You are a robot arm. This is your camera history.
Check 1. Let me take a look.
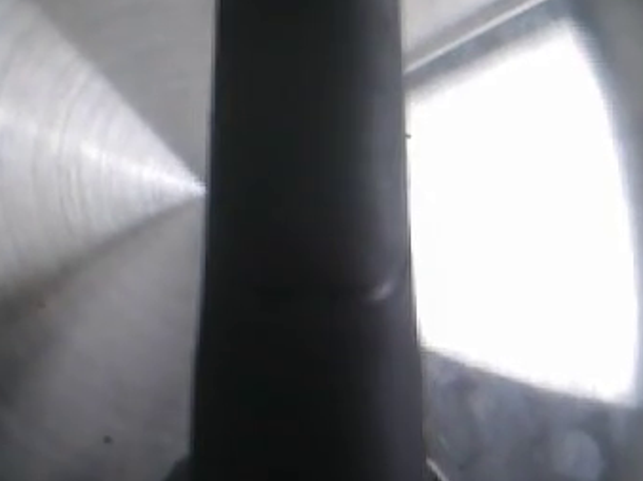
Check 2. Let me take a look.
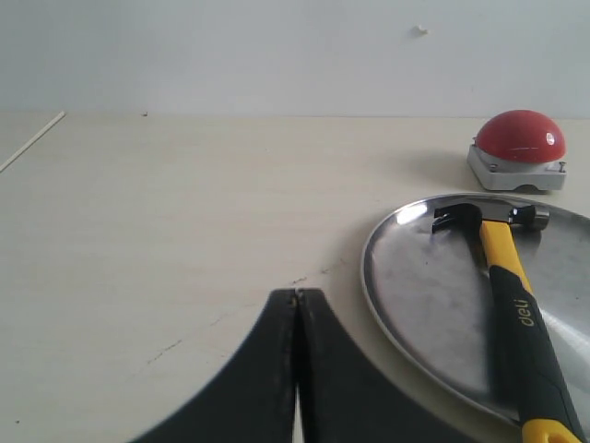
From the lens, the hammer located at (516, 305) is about 314 millimetres away.
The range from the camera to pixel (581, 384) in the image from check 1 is 190 millimetres.
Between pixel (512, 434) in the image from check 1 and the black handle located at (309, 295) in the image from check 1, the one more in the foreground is the black handle located at (309, 295) in the image from check 1.
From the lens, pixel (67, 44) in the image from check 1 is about 137 millimetres away.
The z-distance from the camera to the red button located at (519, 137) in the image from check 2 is 480 millimetres.
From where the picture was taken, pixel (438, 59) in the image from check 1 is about 185 millimetres away.
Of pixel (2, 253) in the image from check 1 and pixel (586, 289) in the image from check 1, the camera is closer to pixel (2, 253) in the image from check 1.
